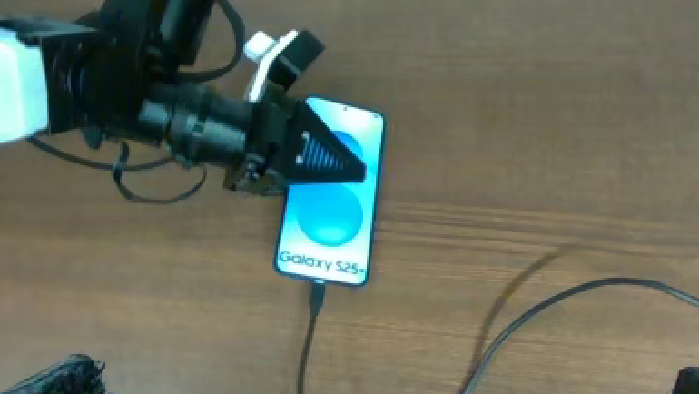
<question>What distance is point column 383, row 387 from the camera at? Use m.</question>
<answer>0.445</answer>
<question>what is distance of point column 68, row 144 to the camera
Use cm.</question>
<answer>61.8</answer>
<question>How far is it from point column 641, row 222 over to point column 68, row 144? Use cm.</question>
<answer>54.7</answer>
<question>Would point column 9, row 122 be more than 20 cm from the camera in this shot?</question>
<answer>Yes.</answer>
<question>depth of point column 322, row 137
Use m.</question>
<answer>0.464</answer>
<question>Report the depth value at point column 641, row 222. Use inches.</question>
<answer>17.4</answer>
